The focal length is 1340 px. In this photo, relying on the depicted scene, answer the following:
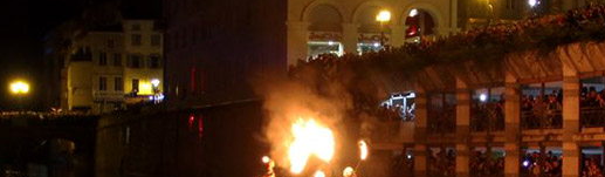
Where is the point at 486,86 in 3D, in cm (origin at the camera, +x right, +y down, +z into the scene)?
(806, -11, 5856)

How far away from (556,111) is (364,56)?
16.9 meters

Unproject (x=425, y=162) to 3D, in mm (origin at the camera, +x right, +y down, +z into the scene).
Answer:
(5919, 3556, 64530)

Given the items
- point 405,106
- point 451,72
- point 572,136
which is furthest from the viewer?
point 405,106

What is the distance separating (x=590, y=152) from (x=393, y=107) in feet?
54.2

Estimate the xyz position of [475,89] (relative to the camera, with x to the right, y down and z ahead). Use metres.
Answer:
(7.81, 0.04, 60.24)

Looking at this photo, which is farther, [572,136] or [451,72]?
[451,72]

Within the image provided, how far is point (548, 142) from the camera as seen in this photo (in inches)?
2082

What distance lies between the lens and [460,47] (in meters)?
57.6

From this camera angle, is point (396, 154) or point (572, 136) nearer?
point (572, 136)

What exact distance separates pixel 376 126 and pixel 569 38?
21.8m

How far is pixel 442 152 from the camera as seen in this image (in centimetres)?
6285

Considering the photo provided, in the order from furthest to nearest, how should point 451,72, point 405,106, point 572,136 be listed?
point 405,106 → point 451,72 → point 572,136

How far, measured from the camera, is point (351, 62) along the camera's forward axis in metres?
69.8

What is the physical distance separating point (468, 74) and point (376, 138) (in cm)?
1129

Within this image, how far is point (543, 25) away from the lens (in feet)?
166

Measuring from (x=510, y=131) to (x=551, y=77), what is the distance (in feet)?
11.5

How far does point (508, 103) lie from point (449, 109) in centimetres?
774

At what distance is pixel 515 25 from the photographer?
53.3m

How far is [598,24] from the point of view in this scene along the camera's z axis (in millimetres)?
46617

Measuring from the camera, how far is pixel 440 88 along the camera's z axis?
207ft

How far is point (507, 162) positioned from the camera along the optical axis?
182 feet
